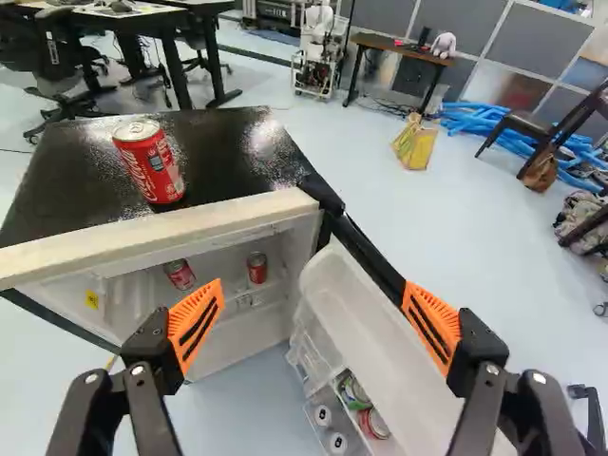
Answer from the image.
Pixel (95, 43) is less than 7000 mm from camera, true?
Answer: yes
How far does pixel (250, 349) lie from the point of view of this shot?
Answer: 89.7 cm
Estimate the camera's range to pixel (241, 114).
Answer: 55.8 cm
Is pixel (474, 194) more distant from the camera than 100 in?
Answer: no
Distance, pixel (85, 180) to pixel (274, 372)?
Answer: 87.0 cm
